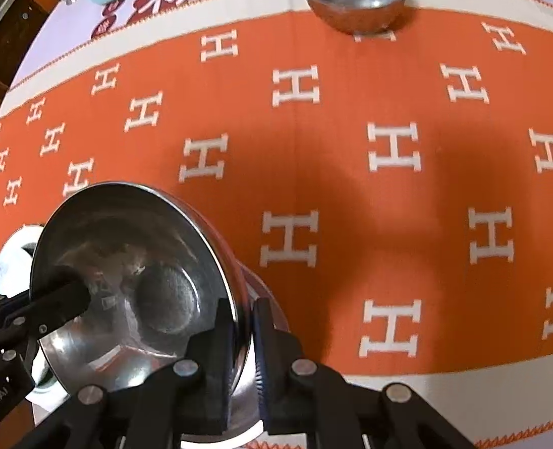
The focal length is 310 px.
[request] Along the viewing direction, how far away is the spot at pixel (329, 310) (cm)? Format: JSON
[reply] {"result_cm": 23}
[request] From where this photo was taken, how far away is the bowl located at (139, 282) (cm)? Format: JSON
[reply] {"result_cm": 16}
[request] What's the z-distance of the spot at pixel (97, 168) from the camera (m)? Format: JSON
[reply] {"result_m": 0.31}
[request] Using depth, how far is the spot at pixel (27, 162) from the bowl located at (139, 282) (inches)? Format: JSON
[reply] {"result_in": 15}
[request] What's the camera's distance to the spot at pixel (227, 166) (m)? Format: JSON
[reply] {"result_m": 0.27}
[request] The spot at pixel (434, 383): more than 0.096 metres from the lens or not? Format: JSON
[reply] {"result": true}
